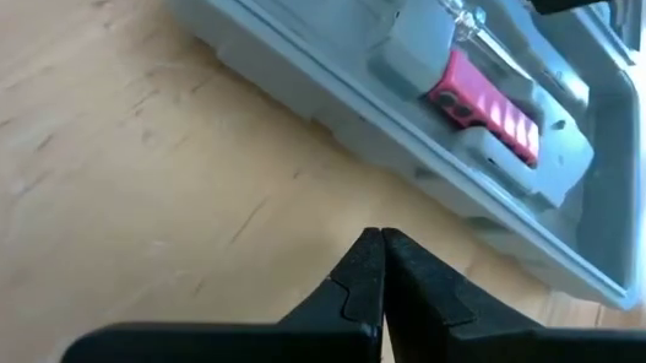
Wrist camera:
Input: is pixel (348, 15) closer than 0.3 m to the camera
A: No B: Yes
Output: B
Input: What depth would a depth sensor at the camera report for pixel (212, 184)?
A: 0.027 m B: 0.014 m C: 0.102 m D: 0.052 m
Output: C
Input: Find out if pixel (443, 239) is farther than 0.2 m from the camera
A: Yes B: No
Output: B
Input: camera to pixel (178, 37) distance pls
A: 0.059 m B: 0.104 m
Output: B
Input: Give me the range from the camera to pixel (77, 233).
A: 0.165 m B: 0.085 m
Output: B
Input: Distance between pixel (212, 184) and pixel (443, 239) please
A: 0.052 m B: 0.084 m C: 0.134 m D: 0.215 m
Output: B
Input: which of pixel (558, 191) and pixel (232, 82) does the camera see from farther away
A: pixel (558, 191) B: pixel (232, 82)
Output: A
